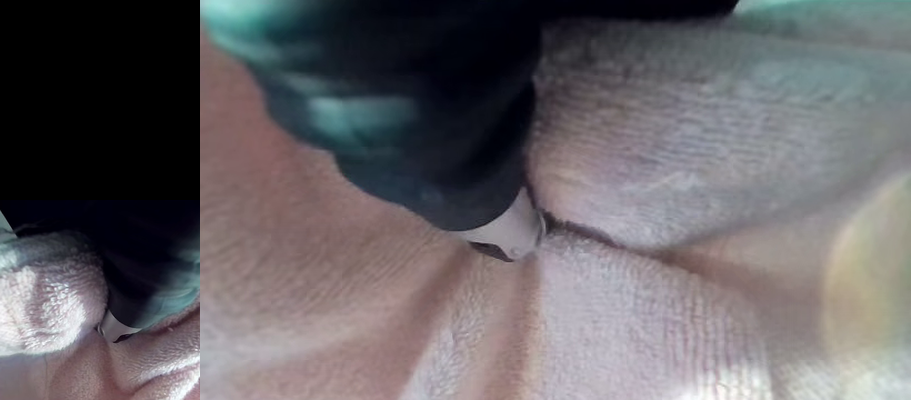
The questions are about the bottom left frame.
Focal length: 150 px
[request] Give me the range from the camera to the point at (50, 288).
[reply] 7.5 centimeters
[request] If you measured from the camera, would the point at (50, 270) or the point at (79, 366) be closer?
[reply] the point at (50, 270)
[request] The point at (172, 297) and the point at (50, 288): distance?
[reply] 6.0 centimeters
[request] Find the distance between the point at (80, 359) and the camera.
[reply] 9.6 centimeters
